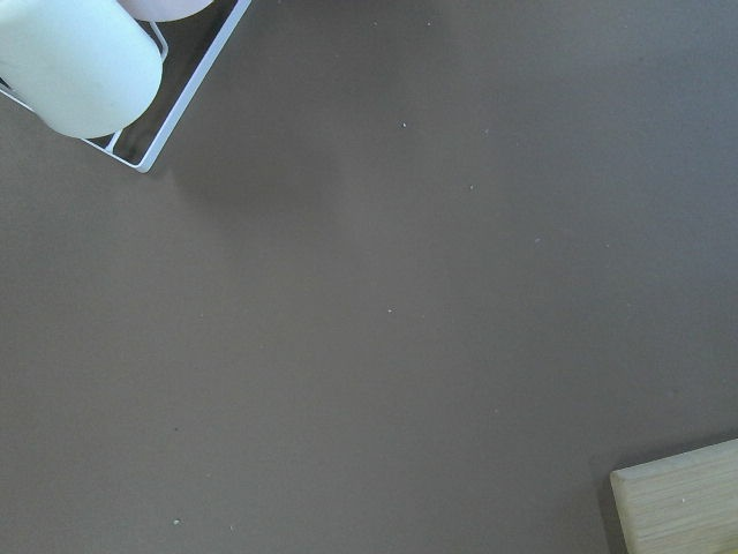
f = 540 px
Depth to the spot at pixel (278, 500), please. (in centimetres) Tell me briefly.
Estimated at 36.8 cm.
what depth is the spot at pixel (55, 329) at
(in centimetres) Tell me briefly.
Estimated at 37.0 cm.
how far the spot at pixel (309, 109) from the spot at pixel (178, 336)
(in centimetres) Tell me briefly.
Looks like 18.5 cm.
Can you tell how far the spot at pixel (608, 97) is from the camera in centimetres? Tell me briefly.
38.9 cm from the camera.
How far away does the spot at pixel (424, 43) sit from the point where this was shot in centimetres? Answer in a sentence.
I'd estimate 38.7 cm.
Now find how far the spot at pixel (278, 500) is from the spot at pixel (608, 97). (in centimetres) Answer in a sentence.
It comes to 36.9 cm.
